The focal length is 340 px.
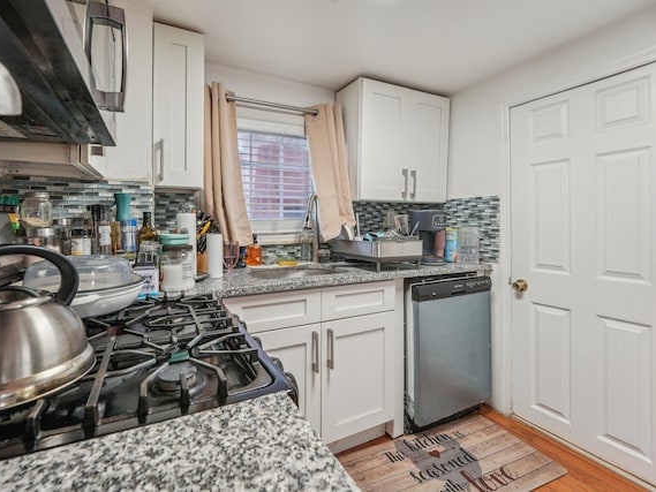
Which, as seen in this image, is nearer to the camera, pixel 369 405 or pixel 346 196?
pixel 369 405

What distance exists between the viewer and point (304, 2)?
151 cm

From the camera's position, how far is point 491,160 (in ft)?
7.36

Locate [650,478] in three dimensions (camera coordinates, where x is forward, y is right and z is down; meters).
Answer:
(1.57, 1.47, 1.07)

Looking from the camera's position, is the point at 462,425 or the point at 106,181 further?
the point at 462,425

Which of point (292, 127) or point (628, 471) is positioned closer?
point (628, 471)

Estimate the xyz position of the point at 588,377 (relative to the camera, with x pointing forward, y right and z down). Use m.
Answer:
(1.80, 1.37, 0.69)

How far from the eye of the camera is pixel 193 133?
5.55 feet

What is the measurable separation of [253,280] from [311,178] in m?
0.96

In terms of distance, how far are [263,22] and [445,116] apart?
1.49 m

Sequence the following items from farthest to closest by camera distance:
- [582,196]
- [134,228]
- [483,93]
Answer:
1. [483,93]
2. [582,196]
3. [134,228]

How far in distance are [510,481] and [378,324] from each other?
926 mm

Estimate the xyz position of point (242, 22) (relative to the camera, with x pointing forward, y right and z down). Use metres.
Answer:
(1.65, -0.42, -1.10)

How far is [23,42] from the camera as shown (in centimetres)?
52

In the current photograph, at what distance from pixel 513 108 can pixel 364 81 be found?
948mm

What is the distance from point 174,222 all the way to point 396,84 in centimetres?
174

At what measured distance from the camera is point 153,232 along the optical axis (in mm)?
1548

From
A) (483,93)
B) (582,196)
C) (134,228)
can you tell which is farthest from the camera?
(483,93)

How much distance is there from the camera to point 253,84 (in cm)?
216

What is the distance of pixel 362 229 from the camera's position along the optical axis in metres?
2.56

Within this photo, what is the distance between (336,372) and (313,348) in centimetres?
20

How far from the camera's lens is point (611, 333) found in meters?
1.72

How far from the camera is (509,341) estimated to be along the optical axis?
2.17 metres
